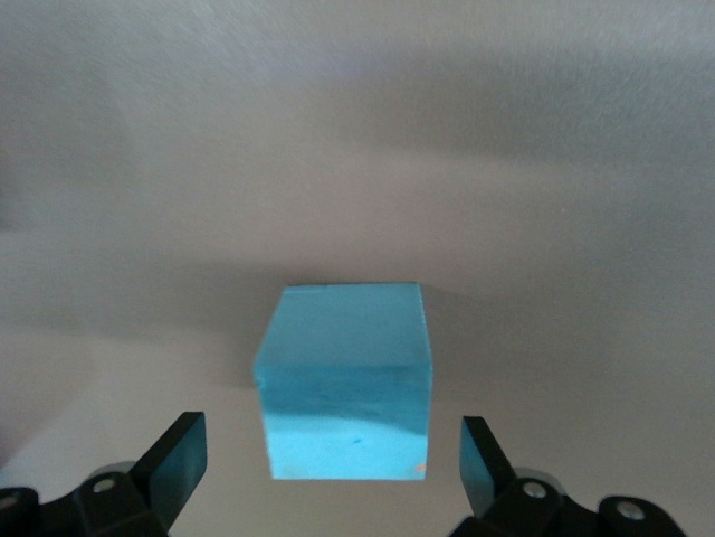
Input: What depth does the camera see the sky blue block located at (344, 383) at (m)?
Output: Maybe 0.152 meters.
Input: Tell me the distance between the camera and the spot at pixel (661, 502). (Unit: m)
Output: Around 0.258 meters.
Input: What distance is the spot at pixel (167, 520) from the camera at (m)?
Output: Close to 0.119 meters.
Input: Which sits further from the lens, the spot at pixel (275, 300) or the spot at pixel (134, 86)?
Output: It's the spot at pixel (275, 300).
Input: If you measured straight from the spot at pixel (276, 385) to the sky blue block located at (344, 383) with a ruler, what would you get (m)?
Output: Roughly 0.024 meters.
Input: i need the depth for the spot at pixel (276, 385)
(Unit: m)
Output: Its depth is about 0.153 meters.
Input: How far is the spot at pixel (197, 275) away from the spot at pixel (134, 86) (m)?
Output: About 0.081 meters.
